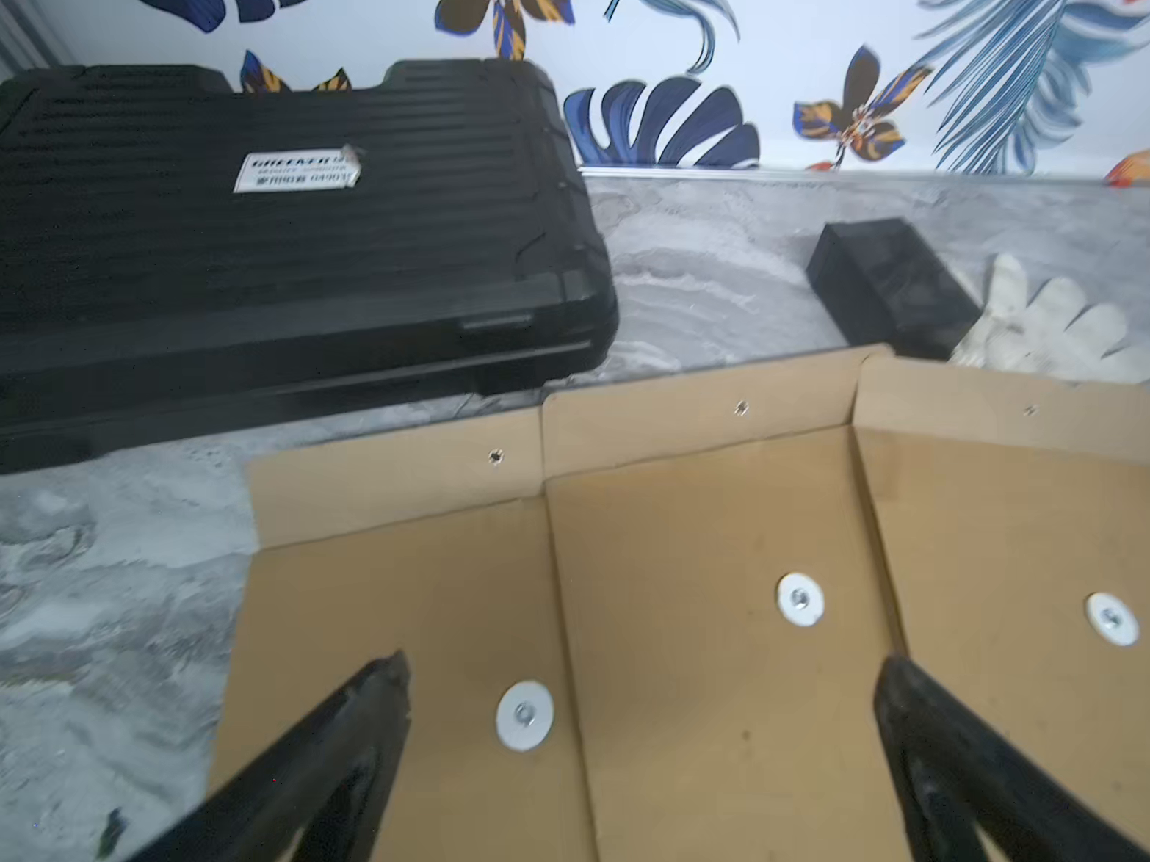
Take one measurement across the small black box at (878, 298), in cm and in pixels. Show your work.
True span ≈ 8.7 cm
Opposite edges: (840, 330), (934, 253)
Span in pixels = √((934 − 840)² + (330 − 253)²) = 122 px
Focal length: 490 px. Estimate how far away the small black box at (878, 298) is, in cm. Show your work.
Depth = focal length × true span ÷ span in pixels = 490 × 8.7 ÷ 122 = 34.9 cm
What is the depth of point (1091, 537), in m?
0.293
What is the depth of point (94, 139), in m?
0.290
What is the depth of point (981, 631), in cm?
25.9
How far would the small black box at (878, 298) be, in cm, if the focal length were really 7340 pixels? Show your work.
Depth = focal length × true span ÷ span in pixels = 7340 × 8.7 ÷ 122 = 523.4 cm
